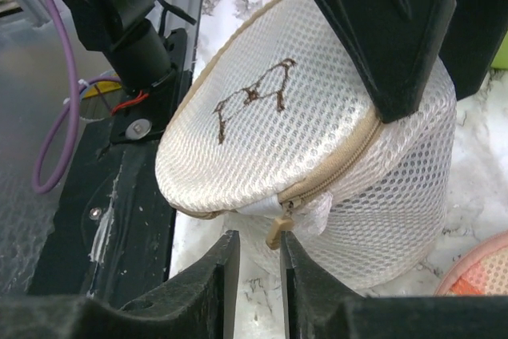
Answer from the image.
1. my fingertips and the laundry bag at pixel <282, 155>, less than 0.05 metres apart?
Yep
